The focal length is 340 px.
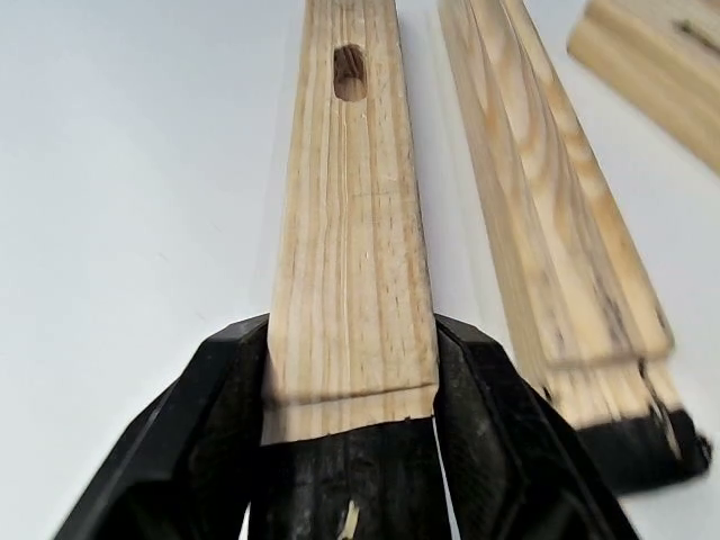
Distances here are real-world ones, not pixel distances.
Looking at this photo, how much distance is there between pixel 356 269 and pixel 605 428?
76 millimetres

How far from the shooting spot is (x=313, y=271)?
0.090 meters

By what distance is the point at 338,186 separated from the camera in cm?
10.4

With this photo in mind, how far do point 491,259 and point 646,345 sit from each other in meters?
0.058

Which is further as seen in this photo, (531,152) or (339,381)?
(531,152)

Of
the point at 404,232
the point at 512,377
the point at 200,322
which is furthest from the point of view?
the point at 200,322

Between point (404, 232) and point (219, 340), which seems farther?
point (404, 232)

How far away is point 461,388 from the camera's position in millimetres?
69

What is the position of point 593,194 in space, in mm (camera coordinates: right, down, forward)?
(83, -36, 121)

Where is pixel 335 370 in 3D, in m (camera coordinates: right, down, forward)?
(-0.005, 0.017, 0.077)

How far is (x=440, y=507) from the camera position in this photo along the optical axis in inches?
2.58

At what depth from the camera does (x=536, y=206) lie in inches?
4.75

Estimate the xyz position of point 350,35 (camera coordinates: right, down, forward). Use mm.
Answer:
(-4, -106, 139)

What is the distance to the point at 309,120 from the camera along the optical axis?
0.390 ft

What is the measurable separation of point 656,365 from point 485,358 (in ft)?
0.210

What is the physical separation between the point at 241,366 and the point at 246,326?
0.047 ft

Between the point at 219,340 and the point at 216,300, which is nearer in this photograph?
the point at 219,340

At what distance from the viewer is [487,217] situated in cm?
14.5

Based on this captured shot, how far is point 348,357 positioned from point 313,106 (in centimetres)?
9.4

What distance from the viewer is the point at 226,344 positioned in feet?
0.235

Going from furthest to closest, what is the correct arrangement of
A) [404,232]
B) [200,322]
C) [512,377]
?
[200,322] > [404,232] > [512,377]

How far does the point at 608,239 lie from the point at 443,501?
97 millimetres

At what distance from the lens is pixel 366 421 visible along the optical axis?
0.072m
